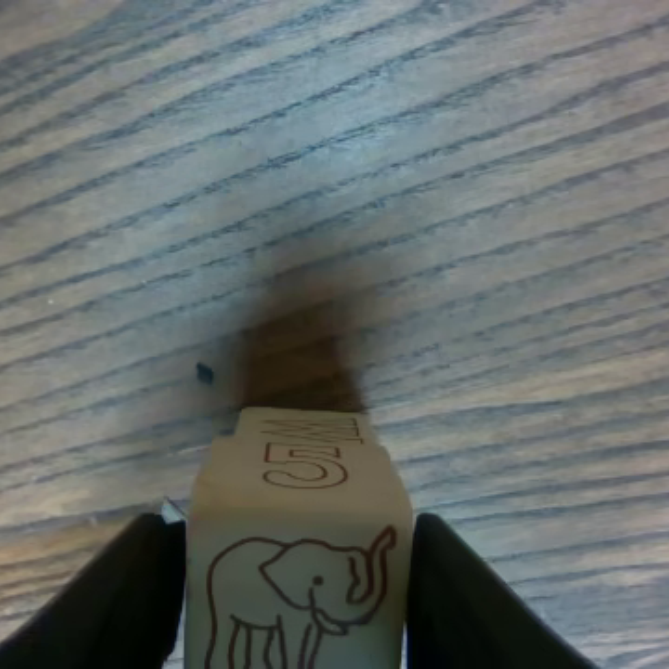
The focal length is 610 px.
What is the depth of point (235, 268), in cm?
13.6
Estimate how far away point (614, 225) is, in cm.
13.2
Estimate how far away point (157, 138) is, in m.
0.133
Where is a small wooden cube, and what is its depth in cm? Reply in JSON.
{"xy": [301, 508], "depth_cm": 8.1}
